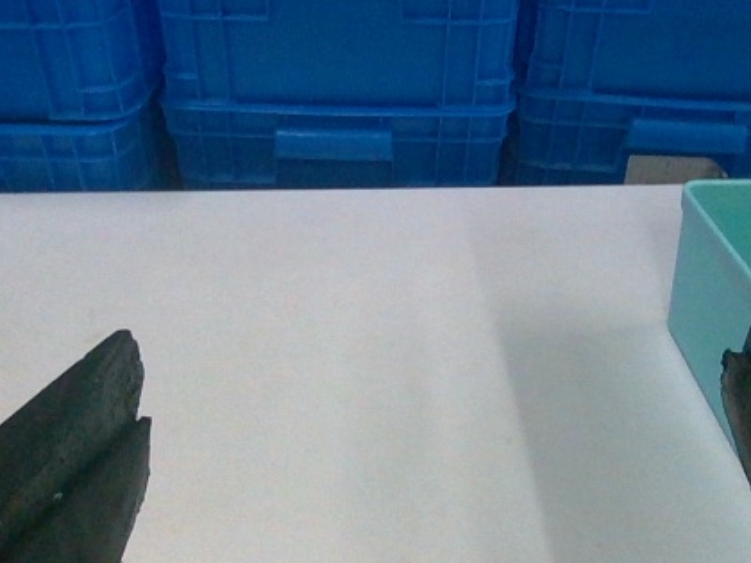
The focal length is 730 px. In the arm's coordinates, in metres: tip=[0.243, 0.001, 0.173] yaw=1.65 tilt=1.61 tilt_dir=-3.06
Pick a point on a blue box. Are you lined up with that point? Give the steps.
Blue box: at (700, 267)
Where the gripper would land, going straight down: below the image
Gap right in the image ≈ 0.171 m
Gap up in the image ≈ 0.256 m
Image right, in the arm's axes = (cos(yaw), sin(yaw)) = (cos(1.65), sin(1.65)) = (-0.079, 0.997)
Image up, in the arm's axes = (-sin(yaw), cos(yaw)) = (-0.997, -0.079)
Move = gap right × image right + gap up × image up = 0.171 × (-0.079, 0.997) + 0.256 × (-0.997, -0.079) = (-0.269, 0.150) m
Target = tip + move = (0.243, 0.001) + (-0.269, 0.150) = (-0.026, 0.151) m
Length of the move = √((-0.269)² + 0.150²) = 0.308 m
Lined up (within 0.02 m)? 0.308 ≥ 0.02, so no
